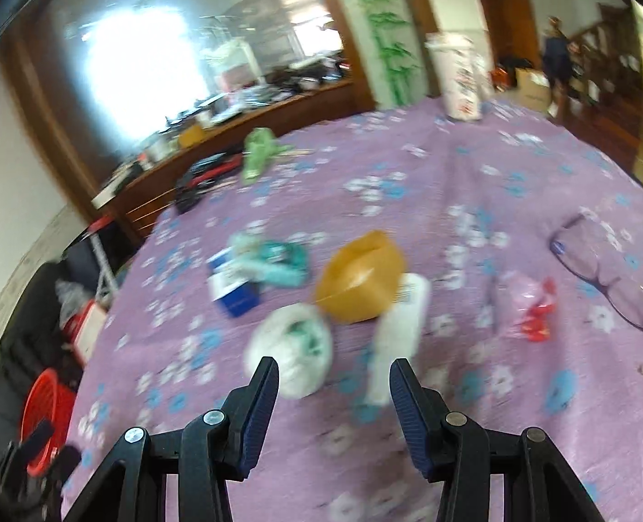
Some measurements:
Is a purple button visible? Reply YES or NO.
NO
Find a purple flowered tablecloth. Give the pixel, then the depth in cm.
(522, 404), 13 centimetres
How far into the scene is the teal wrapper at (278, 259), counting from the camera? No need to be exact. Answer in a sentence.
I'd say 27 centimetres.
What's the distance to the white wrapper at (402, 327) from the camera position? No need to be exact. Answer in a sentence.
I'd estimate 18 centimetres.
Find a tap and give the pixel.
I can't answer that: there isn't a tap in the photo.
